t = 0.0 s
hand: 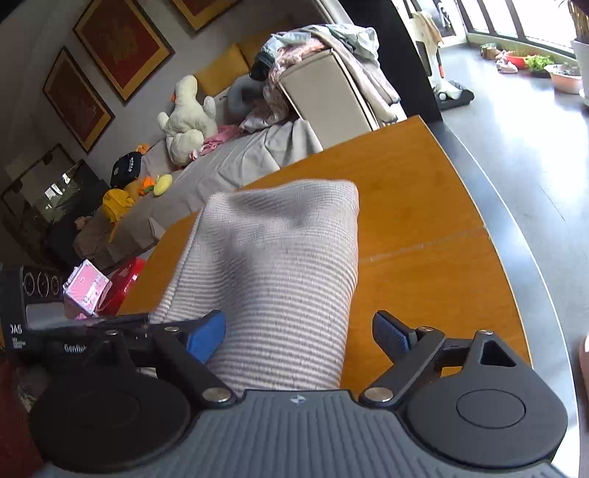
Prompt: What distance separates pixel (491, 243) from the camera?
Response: Approx. 0.170 m

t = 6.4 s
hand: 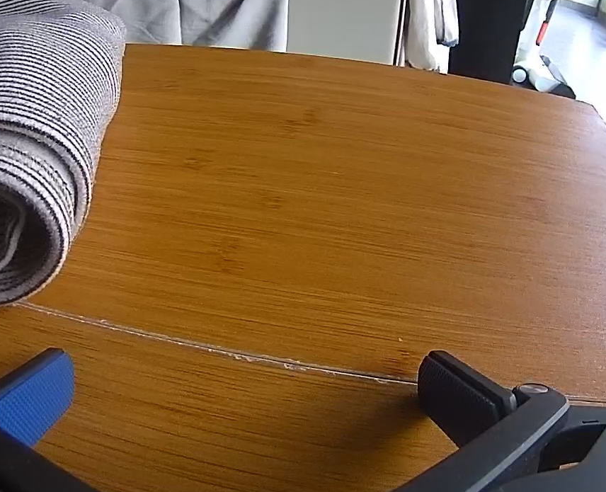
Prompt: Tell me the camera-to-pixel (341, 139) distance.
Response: Approx. 0.273 m

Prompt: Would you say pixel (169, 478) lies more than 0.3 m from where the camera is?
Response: No

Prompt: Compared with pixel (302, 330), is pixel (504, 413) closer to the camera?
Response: Yes

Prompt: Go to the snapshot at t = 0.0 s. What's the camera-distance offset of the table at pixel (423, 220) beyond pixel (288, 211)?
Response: Approx. 0.037 m

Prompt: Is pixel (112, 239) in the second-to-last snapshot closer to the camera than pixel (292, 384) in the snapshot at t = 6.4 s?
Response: No

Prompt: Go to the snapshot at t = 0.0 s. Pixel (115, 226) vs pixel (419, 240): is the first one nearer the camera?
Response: No

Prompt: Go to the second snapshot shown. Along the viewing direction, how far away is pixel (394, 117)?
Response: Approx. 0.299 m

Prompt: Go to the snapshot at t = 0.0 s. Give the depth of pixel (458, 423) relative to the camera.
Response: Approx. 0.043 m

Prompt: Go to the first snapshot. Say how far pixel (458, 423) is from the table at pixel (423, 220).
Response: Approx. 0.205 m

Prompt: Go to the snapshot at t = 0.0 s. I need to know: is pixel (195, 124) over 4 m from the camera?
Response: No

